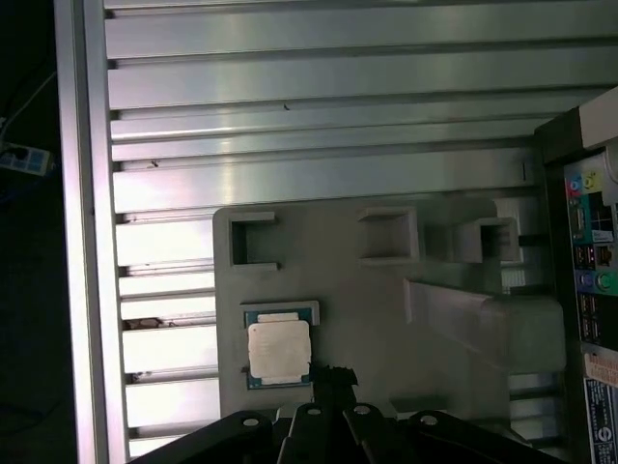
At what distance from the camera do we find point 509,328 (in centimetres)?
15.0

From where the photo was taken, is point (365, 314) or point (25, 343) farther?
point (25, 343)

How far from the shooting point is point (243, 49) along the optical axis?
11.68 inches

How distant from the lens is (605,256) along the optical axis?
0.254m

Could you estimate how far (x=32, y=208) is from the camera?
107.3cm

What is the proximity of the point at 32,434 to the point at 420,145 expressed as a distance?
1.308 metres

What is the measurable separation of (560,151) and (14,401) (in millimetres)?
1377

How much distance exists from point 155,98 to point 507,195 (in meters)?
0.286

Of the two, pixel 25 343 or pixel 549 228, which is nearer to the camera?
pixel 549 228

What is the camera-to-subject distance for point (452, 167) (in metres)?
0.300

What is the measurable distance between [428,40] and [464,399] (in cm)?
28.2

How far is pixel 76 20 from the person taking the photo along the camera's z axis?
11.49 inches

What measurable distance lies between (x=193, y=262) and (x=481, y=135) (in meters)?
0.246

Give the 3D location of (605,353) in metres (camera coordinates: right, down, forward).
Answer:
(0.206, 0.080, 0.260)

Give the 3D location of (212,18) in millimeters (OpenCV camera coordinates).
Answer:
(-74, -171, 296)

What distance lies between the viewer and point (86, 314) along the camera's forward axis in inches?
11.09

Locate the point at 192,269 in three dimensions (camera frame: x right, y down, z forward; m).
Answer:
(-0.086, 0.024, 0.288)

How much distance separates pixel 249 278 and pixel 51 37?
1.246 m

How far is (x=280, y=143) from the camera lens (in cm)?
29.5

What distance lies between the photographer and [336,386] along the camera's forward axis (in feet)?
0.468
